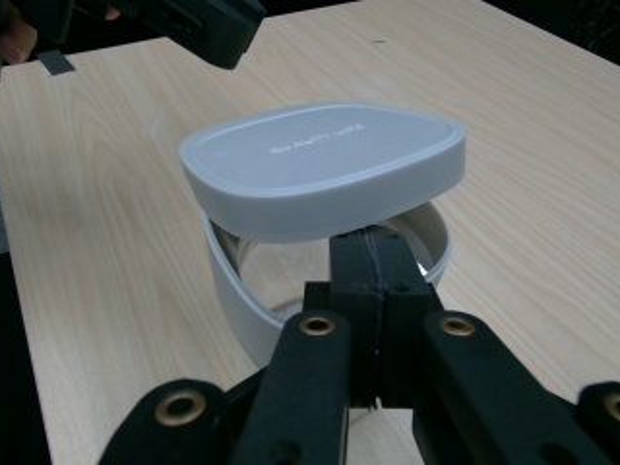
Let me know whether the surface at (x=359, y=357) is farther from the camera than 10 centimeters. no
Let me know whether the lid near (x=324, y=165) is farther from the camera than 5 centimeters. yes
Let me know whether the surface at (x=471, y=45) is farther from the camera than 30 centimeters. yes
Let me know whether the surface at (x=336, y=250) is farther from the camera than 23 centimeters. no
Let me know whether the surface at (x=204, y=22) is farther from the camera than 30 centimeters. no
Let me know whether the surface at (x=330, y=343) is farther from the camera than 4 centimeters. yes
